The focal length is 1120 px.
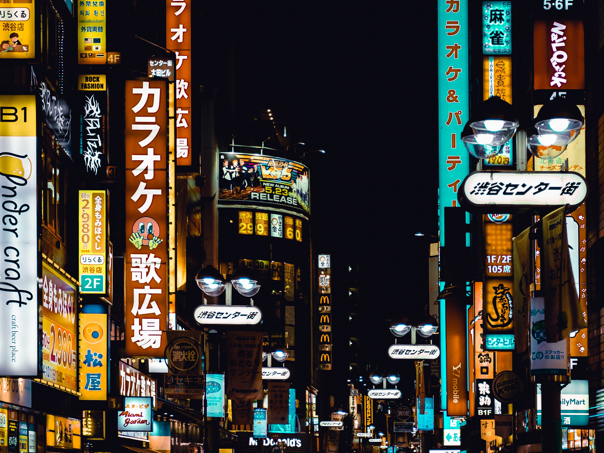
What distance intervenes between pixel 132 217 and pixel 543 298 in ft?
40.9

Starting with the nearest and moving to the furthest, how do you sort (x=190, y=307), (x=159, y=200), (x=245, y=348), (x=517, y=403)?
(x=517, y=403) → (x=159, y=200) → (x=245, y=348) → (x=190, y=307)

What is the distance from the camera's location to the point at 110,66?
3333cm

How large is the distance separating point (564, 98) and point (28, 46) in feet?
36.1

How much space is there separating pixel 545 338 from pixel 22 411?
12180 millimetres

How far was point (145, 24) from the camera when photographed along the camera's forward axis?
129ft

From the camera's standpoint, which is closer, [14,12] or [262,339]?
[14,12]

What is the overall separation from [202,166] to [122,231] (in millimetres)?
23259

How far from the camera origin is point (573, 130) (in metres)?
14.5

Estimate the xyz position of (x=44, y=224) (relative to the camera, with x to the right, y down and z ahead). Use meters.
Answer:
(-6.06, -0.04, 26.58)

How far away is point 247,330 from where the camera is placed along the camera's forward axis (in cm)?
3989

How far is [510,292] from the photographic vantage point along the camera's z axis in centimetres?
3205

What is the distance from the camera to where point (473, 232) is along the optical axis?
53.4 m

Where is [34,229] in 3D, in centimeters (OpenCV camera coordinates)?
(-476, 5, 2004)

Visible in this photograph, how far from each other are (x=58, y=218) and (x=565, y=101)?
17.2m

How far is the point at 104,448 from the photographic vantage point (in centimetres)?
3366

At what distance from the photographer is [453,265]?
46.4m

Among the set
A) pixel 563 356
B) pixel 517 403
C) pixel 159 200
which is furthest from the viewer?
pixel 159 200

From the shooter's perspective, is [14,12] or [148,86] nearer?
[14,12]

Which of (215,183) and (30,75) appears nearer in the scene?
(30,75)

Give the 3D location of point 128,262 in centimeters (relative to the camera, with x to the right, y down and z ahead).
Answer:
(-444, 93, 2865)

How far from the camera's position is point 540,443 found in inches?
1414

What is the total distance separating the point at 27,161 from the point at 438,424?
2432 inches
